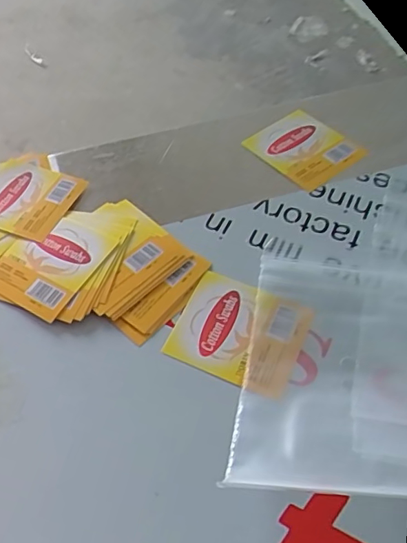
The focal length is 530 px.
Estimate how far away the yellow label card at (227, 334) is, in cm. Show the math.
Edges: (183, 311), (300, 357)
Physical size ≈ 4.5 cm
Size in pixels = √((300 − 183)² + (357 − 311)²) = 126 px
Depth = focal length × physical size ÷ size in pixels = 530 × 4.5 ÷ 126 = 18.9 cm
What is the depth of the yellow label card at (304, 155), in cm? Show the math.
Edges: (242, 143), (366, 153)
Physical size ≈ 5.8 cm
Size in pixels = √((366 − 242)² + (153 − 143)²) = 124 px
Depth = focal length × physical size ÷ size in pixels = 530 × 5.8 ÷ 124 = 24.8 cm
